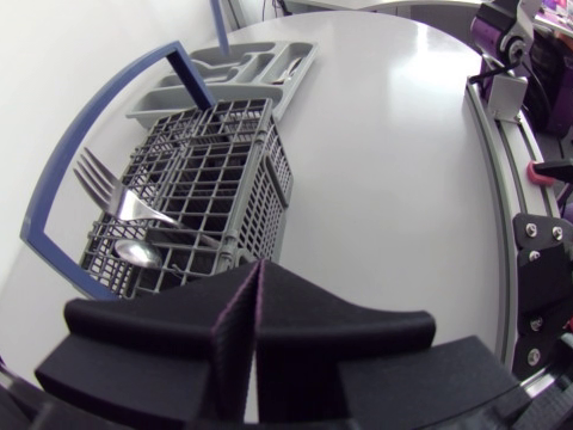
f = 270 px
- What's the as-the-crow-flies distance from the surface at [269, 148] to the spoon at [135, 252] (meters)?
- 0.150 m
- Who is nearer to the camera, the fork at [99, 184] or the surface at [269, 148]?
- the fork at [99, 184]
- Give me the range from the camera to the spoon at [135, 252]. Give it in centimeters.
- 16.1 cm
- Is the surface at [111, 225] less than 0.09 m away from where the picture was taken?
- no
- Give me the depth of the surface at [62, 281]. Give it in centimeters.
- 34.0 cm
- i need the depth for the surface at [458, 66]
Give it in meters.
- 0.412 m
